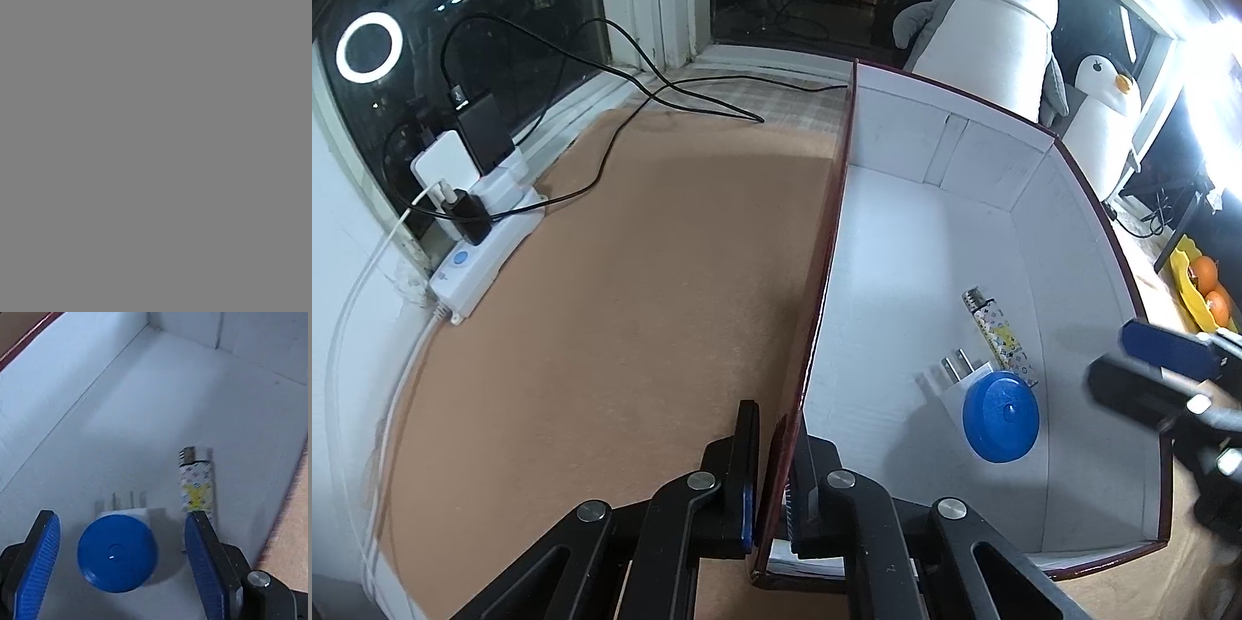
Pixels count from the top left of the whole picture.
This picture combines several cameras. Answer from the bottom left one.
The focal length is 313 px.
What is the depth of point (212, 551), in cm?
8.8
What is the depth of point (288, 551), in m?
0.196
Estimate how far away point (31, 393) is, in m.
0.232
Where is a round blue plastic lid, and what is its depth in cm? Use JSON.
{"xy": [118, 555], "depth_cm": 17.8}
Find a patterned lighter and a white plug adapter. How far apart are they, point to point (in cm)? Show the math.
Patterned lighter: pixel (196, 484), depth: about 22.2 cm
White plug adapter: pixel (137, 514), depth: about 20.4 cm
Offset in the image plane: about 4.7 cm
Depth offset = 22.2 - 20.4 = 1.8 cm
Distance = sqrt(offset in the image plane^2 + depth offset^2) = sqrt(4.7^2 + 1.8^2) = 5.0 cm
